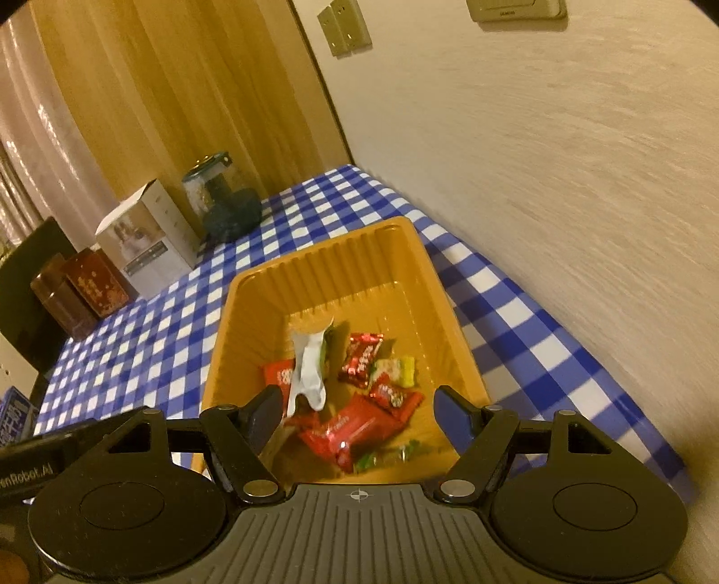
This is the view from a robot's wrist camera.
Seen from the camera, the white carton at <148, 238> lies at a depth of 522 mm.
The estimated depth of the point at <603, 383> from the camera is 209 mm.
Along the viewing axis, the orange plastic tray at <324, 274> lies beyond the yellow-green sweet at <398, 370> by 95 mm.
Along the camera's viewing axis, the point at <330, 34> is 396 mm out.
The straight-line distance between the orange plastic tray at <324, 274> and the yellow-green sweet at <398, 370> is 149 mm.
